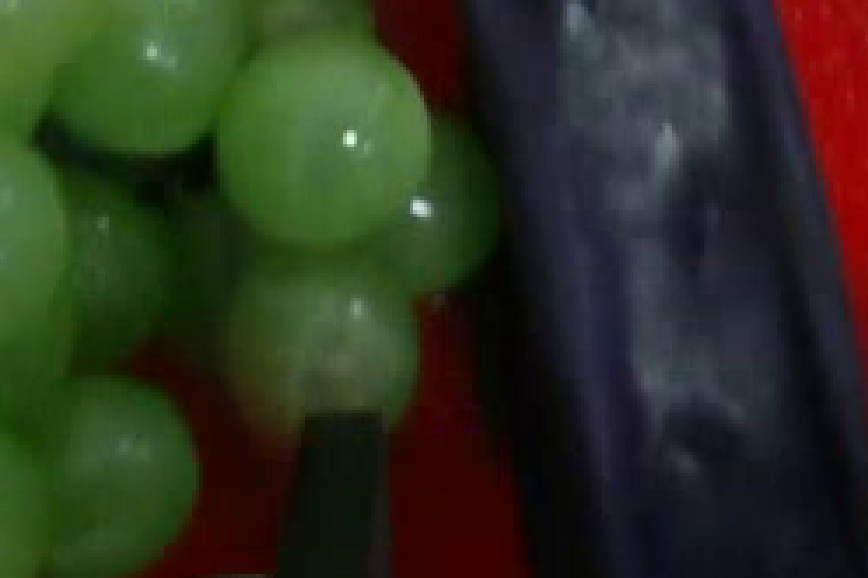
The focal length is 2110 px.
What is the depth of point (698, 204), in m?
0.204
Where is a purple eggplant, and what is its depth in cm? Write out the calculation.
Pixel: (624, 176)
Edge pixels: (476, 109), (787, 42)
Span in the image = sqrt((787 - 476)**2 + (109 - 42)**2) = 318 px
Actual span ~ 3.2 cm
Depth = focal length * actual span / span in the image = 2110 * 3.2 / 318 = 21.2 cm
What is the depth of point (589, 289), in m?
0.205
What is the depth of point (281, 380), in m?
0.208
